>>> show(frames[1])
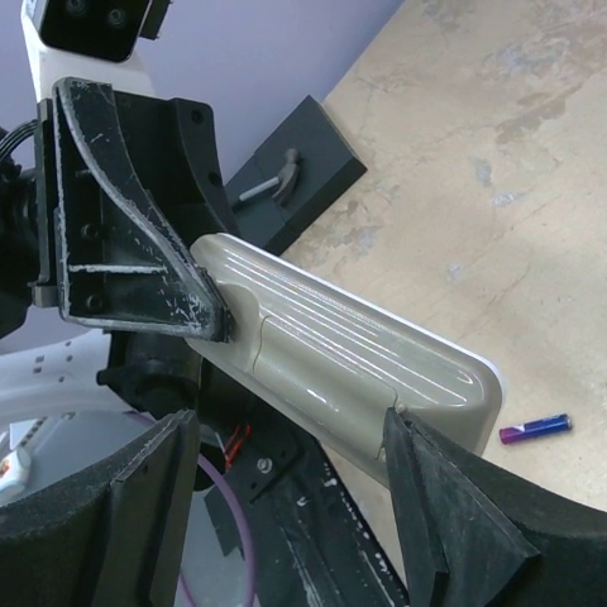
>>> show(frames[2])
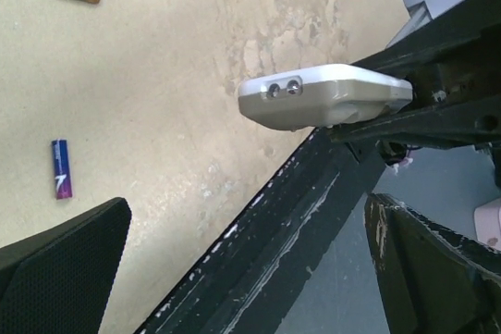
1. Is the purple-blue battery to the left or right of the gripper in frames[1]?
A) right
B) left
A) right
